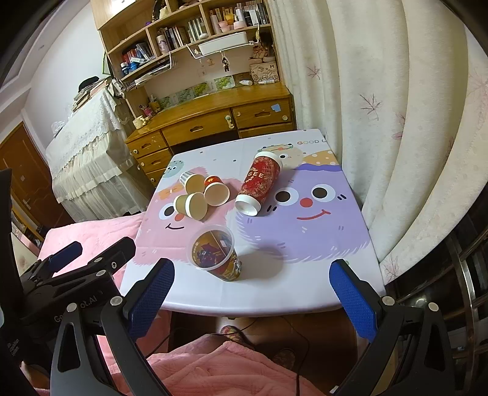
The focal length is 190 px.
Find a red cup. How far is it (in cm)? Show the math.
Pixel: (267, 165)
Opposite edges: (244, 213), (272, 152)
Span in the image = √((272 − 244)² + (213 − 152)²) = 67 px
Actual span ≈ 19.9 cm
Distance = focal length × actual span ÷ span in the image = 190 × 19.9 ÷ 67 = 56.4 cm
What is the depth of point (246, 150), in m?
0.755
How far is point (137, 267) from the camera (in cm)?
47.8
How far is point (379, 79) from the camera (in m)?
0.235
